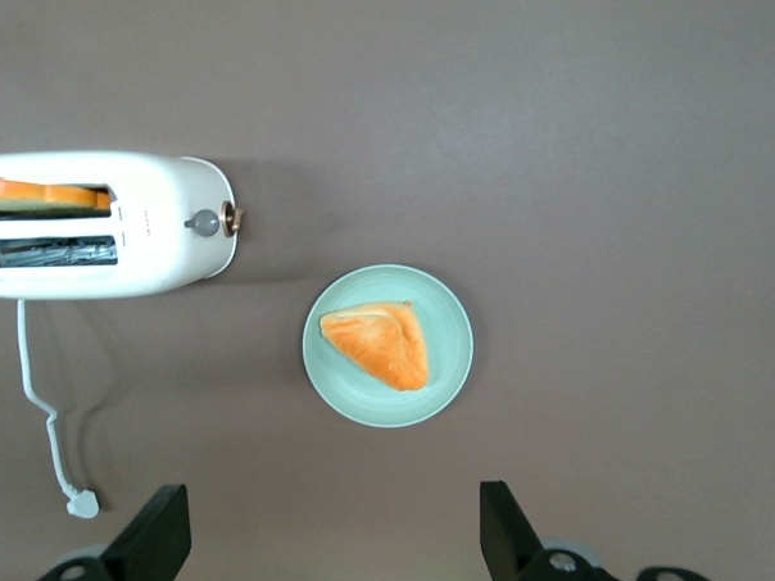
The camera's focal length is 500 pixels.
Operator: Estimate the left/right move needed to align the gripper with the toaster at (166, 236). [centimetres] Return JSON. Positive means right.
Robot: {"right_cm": -16.7}
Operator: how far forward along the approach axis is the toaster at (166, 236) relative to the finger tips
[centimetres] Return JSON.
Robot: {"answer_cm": 28.0}
